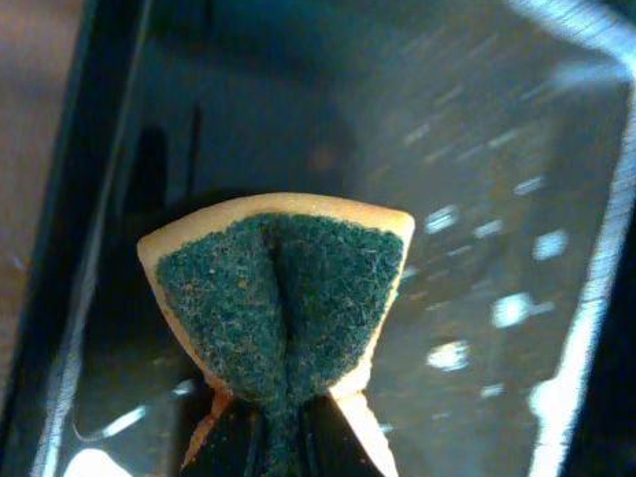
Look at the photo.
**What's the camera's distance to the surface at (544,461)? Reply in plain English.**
Measured from the camera, the surface at (544,461) is 17.3 centimetres away.

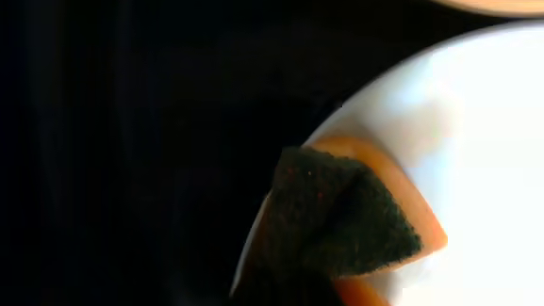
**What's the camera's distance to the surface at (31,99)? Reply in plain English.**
Measured from the camera, the surface at (31,99) is 9.8 centimetres away.

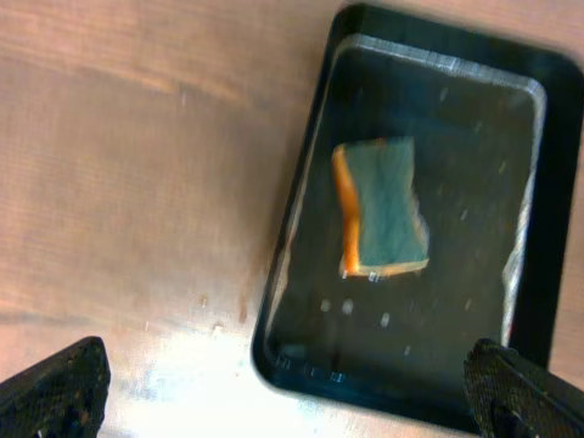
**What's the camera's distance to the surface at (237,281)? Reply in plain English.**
Measured from the camera, the surface at (237,281) is 28.5 centimetres away.

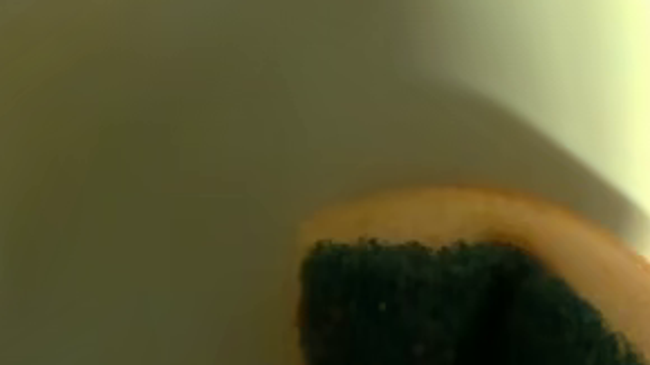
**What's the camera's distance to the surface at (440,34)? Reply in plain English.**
Measured from the camera, the surface at (440,34) is 9.5 centimetres away.

